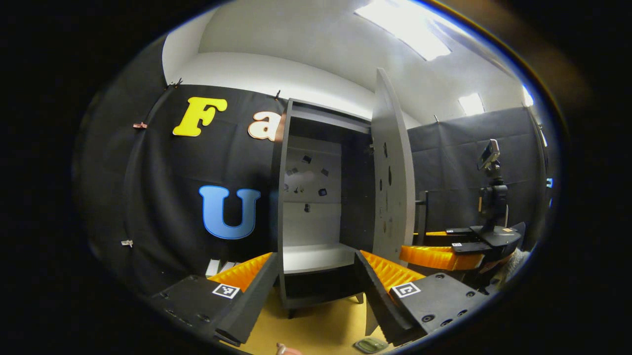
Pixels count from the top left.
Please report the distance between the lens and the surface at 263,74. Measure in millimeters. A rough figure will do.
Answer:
Roughly 973 mm
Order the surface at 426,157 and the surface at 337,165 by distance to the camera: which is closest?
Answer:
The surface at 337,165
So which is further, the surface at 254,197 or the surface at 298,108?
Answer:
The surface at 254,197
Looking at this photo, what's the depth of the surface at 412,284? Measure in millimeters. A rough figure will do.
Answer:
Roughly 62 mm
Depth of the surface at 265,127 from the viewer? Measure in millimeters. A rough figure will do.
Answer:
Roughly 893 mm
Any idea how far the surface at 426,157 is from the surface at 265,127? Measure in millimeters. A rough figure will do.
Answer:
Roughly 1228 mm
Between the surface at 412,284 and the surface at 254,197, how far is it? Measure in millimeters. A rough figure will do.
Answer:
Roughly 821 mm
